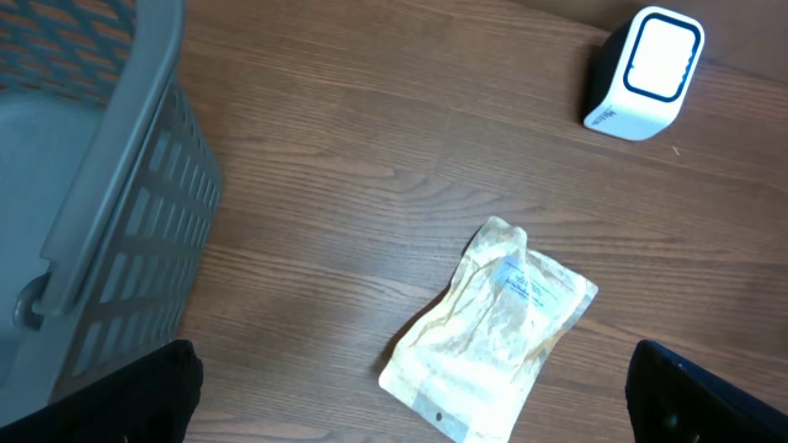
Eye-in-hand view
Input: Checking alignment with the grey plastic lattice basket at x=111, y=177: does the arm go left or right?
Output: left
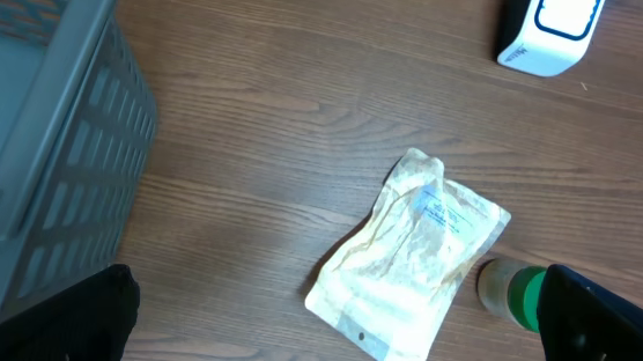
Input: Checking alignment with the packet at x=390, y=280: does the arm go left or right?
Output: right
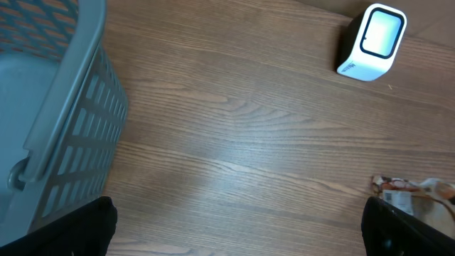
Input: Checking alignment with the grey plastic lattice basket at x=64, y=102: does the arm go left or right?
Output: left
